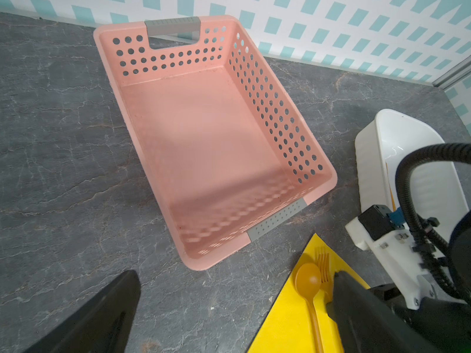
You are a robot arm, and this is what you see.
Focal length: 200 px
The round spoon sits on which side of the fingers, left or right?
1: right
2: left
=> 1
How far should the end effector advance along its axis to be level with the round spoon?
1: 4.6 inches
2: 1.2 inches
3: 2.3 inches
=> 1
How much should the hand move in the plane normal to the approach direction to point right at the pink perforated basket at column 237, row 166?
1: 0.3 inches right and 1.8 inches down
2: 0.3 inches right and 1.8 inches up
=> 1
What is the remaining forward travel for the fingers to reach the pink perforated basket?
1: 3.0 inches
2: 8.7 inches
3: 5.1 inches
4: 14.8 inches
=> 2
